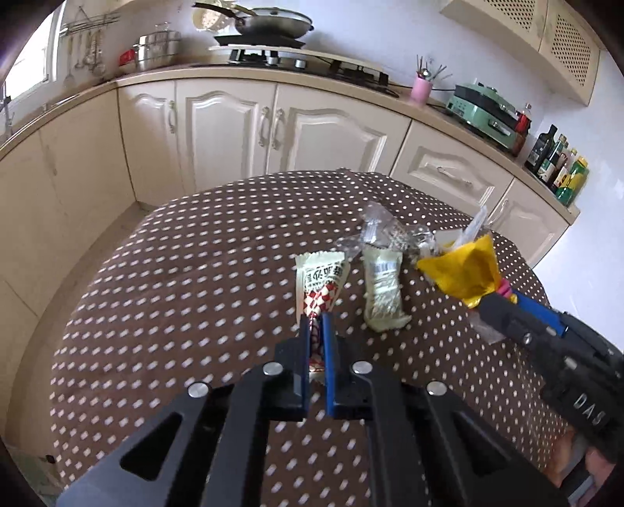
camera-to-spot at pixel x=470, y=108 distance (cm): 58.6
the table located at x=187, y=273 distance from lens (cm): 16.0
foreground pick, the pale packet located at x=383, y=289 vs the checked packet located at x=321, y=281: checked packet
the spot at pixel x=393, y=348 camera range (cm): 15.3
the spot at pixel x=327, y=444 distance from lens (cm): 10.4
estimated depth of the spot at pixel x=495, y=237 (cm): 28.8
